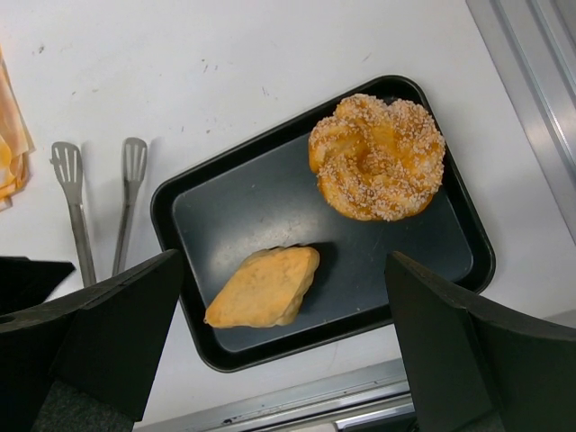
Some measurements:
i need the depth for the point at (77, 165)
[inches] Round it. Approx. 19 in.
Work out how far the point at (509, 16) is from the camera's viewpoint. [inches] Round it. Approx. 14 in.
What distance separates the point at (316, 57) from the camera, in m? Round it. Approx. 0.40 m.
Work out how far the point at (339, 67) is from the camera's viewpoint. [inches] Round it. Approx. 16 in.
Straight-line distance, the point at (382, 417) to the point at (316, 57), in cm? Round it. Approx. 41 cm.
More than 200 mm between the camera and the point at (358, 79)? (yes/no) Yes.
